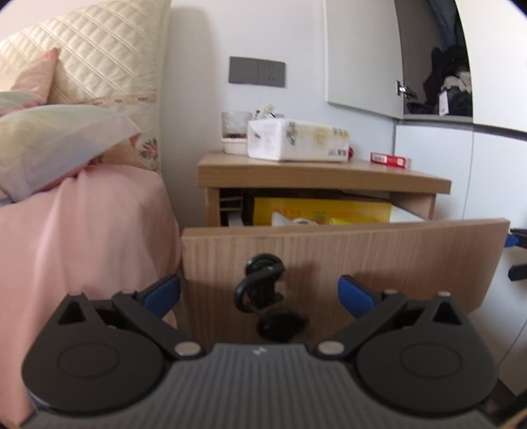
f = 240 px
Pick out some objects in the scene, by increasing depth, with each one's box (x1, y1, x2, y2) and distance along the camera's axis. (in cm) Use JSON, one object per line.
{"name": "white tissue pack", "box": [247, 118, 350, 162], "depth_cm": 30.4}
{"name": "yellow box", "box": [253, 197, 391, 226], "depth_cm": 34.8}
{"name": "wooden nightstand", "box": [197, 152, 451, 227], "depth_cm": 38.3}
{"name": "red small box", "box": [371, 152, 409, 168], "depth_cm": 45.1}
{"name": "clear glass cup", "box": [221, 111, 253, 139], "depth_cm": 54.6}
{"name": "gray wall socket", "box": [229, 57, 286, 87], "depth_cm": 62.1}

